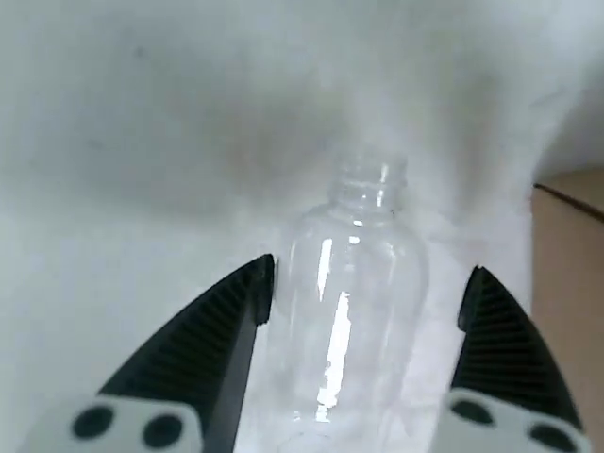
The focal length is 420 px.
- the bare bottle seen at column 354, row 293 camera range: 0.153 m.
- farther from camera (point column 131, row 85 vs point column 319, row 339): Point column 319, row 339.
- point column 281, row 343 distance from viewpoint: 0.161 m.
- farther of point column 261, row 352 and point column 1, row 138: Point column 261, row 352.
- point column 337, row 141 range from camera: 0.137 m.
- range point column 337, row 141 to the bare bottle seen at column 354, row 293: 0.055 m.
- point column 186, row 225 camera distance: 0.145 m.
